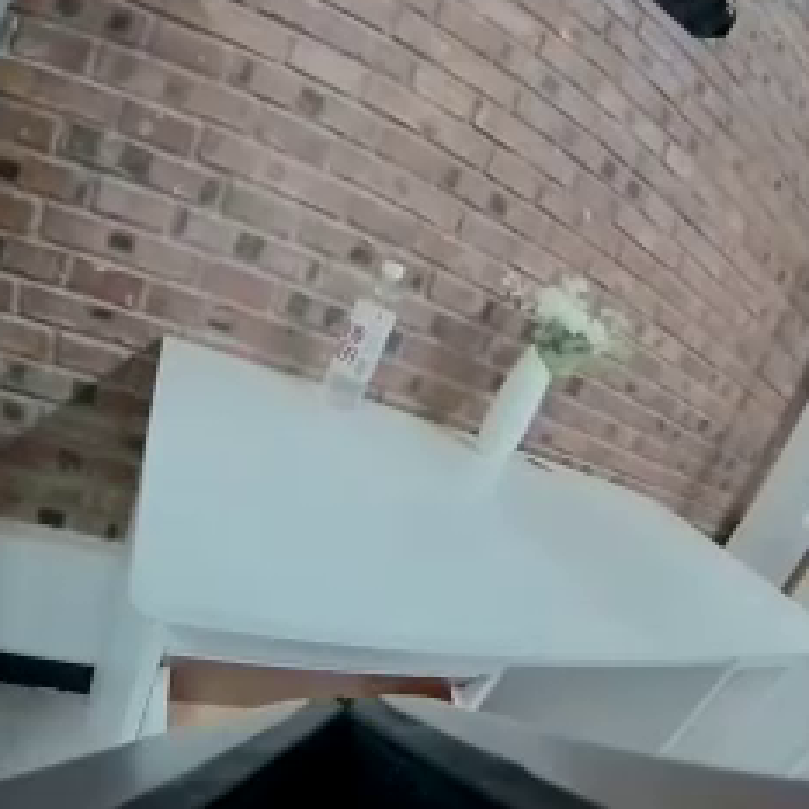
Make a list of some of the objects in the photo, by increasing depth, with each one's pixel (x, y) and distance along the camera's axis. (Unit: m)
1. clear bottle: [369, 324]; 0.724 m
2. white flower vase: [526, 387]; 0.822 m

